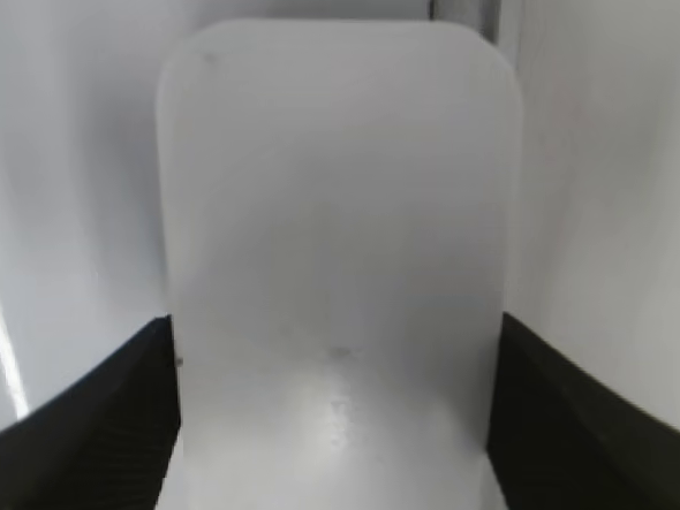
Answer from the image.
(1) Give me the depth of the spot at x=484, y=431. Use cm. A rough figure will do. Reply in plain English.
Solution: In camera coordinates, the spot at x=484, y=431 has a depth of 11 centimetres.
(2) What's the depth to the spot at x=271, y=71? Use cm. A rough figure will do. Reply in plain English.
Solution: Relative to the camera, the spot at x=271, y=71 sits at a depth of 9 centimetres.
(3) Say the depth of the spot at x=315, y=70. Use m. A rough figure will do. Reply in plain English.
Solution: The spot at x=315, y=70 sits 0.09 metres from the camera.
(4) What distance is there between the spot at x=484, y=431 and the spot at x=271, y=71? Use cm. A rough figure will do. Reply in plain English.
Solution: The vector from the spot at x=484, y=431 to the spot at x=271, y=71 has a length of 8 centimetres.
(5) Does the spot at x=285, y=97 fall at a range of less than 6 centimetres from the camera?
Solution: No
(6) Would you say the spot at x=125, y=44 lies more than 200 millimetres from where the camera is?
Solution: No
